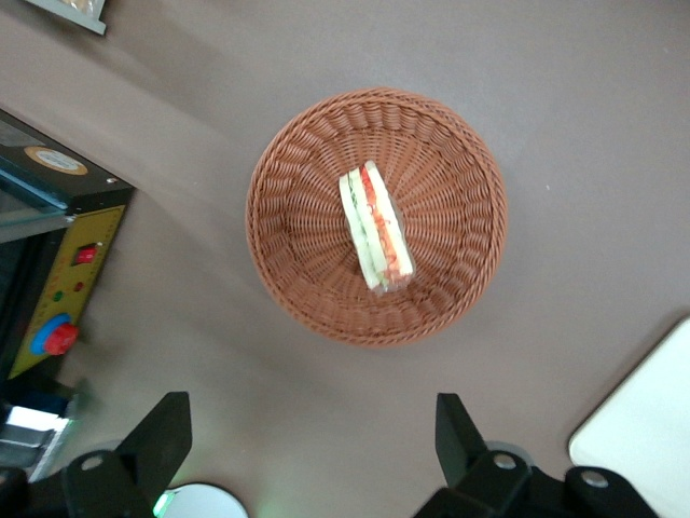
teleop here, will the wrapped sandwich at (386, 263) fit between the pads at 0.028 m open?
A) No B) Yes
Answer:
A) No
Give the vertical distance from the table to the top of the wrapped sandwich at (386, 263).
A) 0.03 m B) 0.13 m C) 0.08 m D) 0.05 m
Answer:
B) 0.13 m
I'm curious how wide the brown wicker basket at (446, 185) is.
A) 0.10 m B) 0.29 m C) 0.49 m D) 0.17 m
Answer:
B) 0.29 m
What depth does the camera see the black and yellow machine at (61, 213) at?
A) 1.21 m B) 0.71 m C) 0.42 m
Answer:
C) 0.42 m
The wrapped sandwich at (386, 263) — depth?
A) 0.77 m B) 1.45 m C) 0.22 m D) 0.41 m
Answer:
D) 0.41 m
